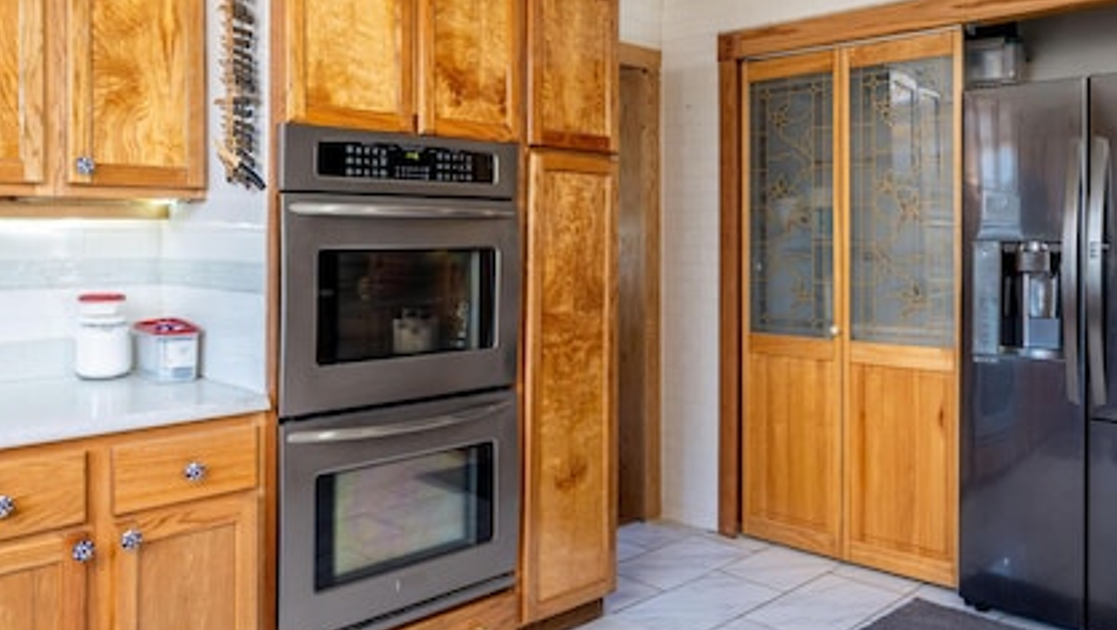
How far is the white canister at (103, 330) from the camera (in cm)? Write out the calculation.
Edge pixels: (102, 291), (102, 380)
Actual size: about 25.2 cm
Size in the image = 380 - 291 = 89 px
Focal length: about 960 px
Distance = focal length * actual size / size in the image = 960 * 25.2 / 89 = 271.8 cm
